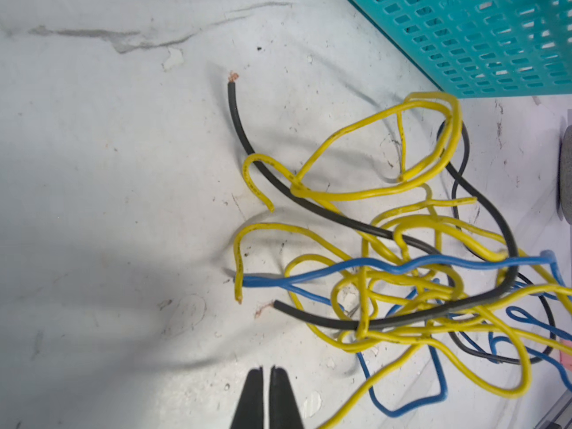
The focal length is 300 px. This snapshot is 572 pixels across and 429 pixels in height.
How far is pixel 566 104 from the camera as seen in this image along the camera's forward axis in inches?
22.16

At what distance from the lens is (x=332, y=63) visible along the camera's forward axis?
6.73 inches

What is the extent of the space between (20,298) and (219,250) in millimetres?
65

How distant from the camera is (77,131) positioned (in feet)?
0.305

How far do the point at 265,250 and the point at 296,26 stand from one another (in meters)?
0.108

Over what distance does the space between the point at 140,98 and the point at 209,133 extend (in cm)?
2.8

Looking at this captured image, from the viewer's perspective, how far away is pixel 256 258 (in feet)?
0.442

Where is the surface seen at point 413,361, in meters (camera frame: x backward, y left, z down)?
(-0.216, -0.089, 0.097)

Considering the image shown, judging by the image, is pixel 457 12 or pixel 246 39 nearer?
pixel 246 39

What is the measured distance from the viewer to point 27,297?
84 mm

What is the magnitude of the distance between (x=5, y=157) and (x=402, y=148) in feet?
0.685

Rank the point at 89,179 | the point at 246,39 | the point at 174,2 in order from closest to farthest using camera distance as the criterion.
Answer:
the point at 89,179 → the point at 174,2 → the point at 246,39

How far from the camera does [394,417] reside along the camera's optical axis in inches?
7.82

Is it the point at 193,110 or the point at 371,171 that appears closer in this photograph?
the point at 193,110

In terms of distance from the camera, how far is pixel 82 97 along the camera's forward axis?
0.094 m

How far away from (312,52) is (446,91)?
0.461 feet

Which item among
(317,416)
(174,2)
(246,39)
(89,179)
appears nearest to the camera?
(89,179)

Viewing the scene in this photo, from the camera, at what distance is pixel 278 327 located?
0.141m

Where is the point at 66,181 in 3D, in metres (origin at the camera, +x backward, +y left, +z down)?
(-0.090, 0.070, -0.010)

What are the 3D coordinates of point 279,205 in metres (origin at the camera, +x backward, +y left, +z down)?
(-0.144, 0.004, -0.004)

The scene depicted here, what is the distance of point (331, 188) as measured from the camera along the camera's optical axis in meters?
0.167

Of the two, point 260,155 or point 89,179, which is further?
point 260,155

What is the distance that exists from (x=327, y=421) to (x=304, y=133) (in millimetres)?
142
